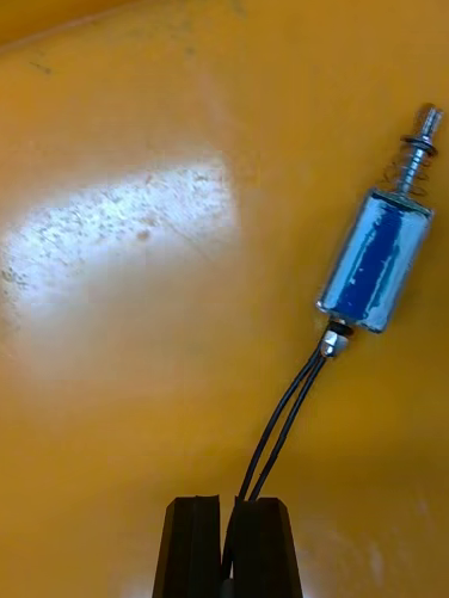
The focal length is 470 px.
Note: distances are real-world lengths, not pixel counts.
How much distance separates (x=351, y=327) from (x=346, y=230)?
0.024 m

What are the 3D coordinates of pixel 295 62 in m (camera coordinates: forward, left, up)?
(0.112, -0.017, 0.058)

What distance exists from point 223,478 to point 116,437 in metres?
0.031

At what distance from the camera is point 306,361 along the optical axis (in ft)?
0.393

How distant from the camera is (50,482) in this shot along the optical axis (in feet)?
0.435

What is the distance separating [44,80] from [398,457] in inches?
5.26

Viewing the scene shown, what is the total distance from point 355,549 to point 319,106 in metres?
0.114

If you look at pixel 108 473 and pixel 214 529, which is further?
pixel 108 473

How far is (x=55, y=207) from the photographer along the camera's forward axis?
124 millimetres

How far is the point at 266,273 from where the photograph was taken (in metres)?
0.119

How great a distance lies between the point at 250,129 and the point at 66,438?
9.6 cm

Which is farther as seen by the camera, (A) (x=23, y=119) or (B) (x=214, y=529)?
(A) (x=23, y=119)

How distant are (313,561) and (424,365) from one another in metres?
0.060

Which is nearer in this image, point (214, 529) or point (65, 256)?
point (214, 529)

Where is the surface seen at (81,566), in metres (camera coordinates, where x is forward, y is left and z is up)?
(0.134, 0.041, -0.076)

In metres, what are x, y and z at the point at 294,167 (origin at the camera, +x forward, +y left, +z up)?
(0.115, -0.017, 0.032)

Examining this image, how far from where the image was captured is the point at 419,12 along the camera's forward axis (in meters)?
0.108

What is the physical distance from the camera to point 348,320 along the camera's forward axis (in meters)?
0.107

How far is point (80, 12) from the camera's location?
0.116 meters

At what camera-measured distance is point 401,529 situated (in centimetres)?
12.1

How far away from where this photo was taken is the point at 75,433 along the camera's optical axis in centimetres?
13.0
